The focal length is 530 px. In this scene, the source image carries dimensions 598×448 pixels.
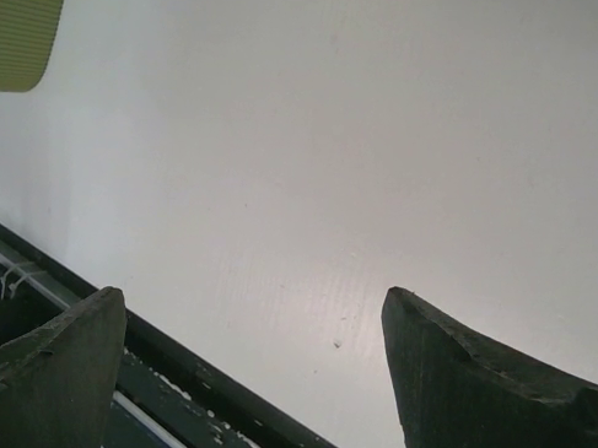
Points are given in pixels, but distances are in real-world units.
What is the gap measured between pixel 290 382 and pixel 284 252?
0.094 m

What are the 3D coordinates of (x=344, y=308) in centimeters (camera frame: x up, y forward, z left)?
(-5.5, 34.7, -2.9)

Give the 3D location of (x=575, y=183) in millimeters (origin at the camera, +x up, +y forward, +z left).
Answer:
(20, 267, -134)

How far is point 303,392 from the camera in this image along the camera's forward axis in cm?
37.2

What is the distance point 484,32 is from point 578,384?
0.792ft

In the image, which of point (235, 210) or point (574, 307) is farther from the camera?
point (235, 210)

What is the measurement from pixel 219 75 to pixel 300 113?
0.259 ft

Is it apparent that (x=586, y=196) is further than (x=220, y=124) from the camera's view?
No

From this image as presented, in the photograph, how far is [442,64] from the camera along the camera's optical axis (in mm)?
298

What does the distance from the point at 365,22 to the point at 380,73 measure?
3.2cm

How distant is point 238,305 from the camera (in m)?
0.400

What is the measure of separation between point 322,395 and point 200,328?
0.120 metres

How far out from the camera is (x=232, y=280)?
40.1 centimetres

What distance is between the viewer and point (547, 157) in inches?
10.76

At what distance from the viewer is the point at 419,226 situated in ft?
1.029

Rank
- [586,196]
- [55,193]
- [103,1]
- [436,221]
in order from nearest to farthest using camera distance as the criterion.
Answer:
[586,196] → [436,221] → [103,1] → [55,193]

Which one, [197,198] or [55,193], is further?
[55,193]

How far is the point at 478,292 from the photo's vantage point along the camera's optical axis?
0.298 metres

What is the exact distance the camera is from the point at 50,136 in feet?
1.718

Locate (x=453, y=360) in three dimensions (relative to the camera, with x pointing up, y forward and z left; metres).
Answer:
(-0.025, 0.099, -0.028)

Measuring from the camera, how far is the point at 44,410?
88 millimetres

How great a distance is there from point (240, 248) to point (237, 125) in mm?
90

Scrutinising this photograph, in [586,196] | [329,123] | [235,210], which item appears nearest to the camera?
[586,196]
